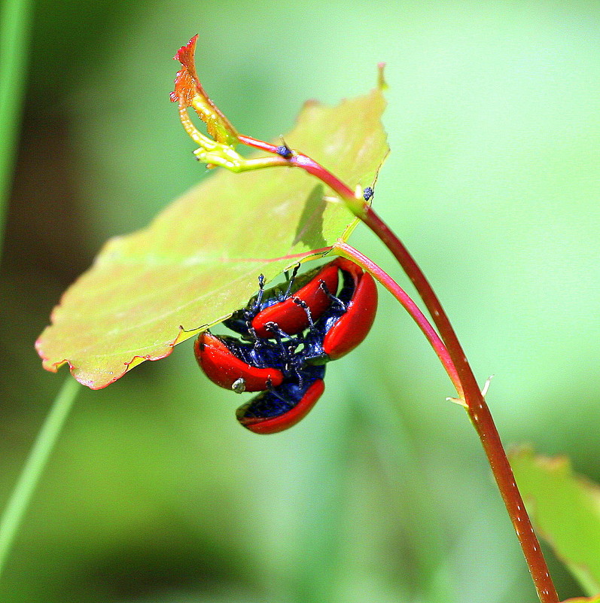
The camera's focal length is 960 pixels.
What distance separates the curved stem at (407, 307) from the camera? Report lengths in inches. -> approx. 3.5 inches
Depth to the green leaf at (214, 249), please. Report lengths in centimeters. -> approx. 11.6 centimeters
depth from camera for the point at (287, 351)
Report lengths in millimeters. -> approx. 121 millimeters
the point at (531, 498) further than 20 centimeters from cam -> nope
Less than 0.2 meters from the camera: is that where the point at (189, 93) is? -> yep
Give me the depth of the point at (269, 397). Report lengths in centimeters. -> approx. 12.6 centimeters
